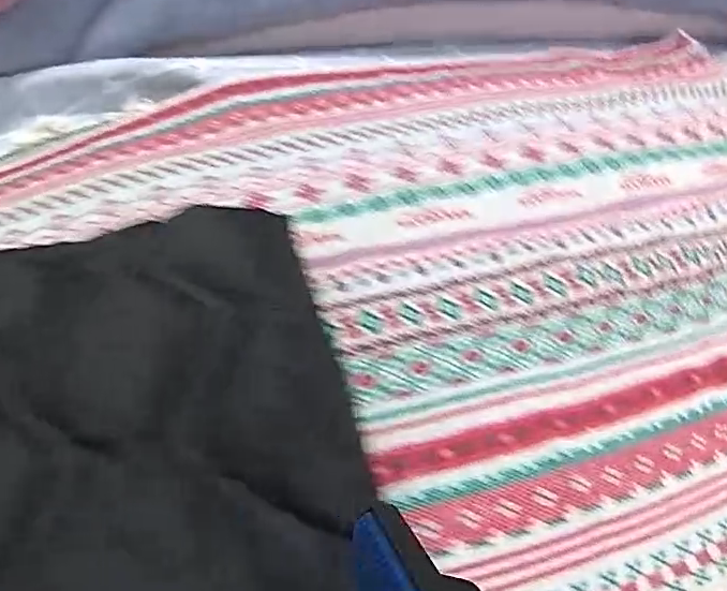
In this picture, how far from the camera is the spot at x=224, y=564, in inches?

6.2

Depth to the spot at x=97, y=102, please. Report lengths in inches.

17.0

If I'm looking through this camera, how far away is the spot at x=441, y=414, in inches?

9.0

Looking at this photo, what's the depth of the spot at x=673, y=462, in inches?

8.3

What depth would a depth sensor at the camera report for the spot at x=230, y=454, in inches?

7.3

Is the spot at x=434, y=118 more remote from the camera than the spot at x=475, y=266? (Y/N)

Y

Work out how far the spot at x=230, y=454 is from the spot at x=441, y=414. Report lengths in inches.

3.1

